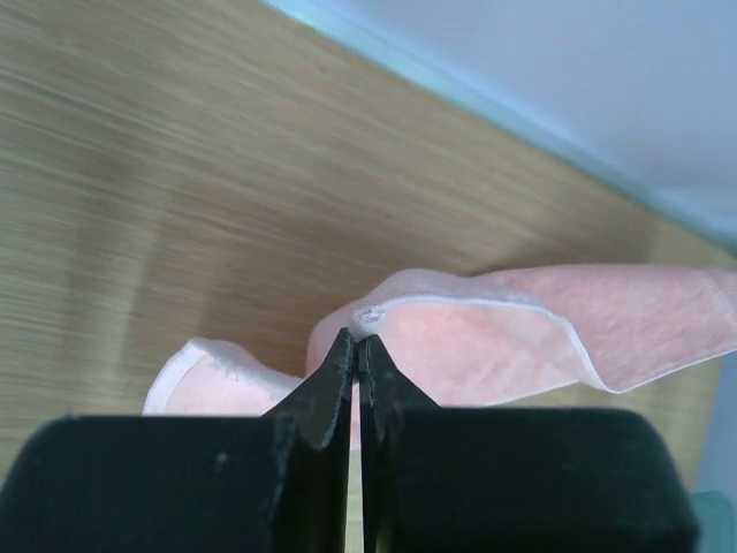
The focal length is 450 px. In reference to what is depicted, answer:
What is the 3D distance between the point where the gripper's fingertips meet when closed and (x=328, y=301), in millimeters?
321

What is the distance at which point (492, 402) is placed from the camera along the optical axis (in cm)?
50.8

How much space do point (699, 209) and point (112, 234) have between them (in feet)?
2.650

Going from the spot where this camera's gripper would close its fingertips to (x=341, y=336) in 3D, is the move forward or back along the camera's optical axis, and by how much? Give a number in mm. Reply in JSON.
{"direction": "back", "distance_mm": 20}

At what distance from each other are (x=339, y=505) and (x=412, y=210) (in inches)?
17.95

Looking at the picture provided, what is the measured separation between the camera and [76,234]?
1.213ft

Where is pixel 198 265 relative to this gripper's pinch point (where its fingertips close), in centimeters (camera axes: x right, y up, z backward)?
(-15.3, 3.1, -26.2)

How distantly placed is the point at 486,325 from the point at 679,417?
19.97 inches

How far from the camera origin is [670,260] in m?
0.705

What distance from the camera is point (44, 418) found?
37.1 cm

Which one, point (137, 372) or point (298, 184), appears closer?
point (137, 372)

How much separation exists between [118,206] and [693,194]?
0.763 meters

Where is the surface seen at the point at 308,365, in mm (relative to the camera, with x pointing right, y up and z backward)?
(-62, -87, -456)

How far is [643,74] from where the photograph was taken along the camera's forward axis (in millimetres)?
425

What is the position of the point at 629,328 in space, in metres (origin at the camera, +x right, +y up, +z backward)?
(0.289, -0.055, -0.499)

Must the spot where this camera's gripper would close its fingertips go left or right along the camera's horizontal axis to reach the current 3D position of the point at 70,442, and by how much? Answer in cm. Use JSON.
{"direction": "left", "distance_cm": 1.9}

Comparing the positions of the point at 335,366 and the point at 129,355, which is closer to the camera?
the point at 335,366

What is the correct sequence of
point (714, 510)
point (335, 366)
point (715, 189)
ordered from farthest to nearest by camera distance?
point (714, 510)
point (715, 189)
point (335, 366)

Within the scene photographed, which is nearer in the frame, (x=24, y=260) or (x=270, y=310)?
(x=24, y=260)

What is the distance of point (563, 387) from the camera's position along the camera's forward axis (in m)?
0.598

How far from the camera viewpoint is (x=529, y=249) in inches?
22.70

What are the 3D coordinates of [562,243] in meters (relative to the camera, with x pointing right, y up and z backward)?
(0.257, 0.047, -0.602)

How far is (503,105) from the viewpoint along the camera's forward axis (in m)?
0.539

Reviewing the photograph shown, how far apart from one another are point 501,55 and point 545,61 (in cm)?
4.3

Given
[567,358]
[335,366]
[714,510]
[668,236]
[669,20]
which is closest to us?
[335,366]

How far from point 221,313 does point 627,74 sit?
1.478 ft

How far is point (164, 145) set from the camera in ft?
1.285
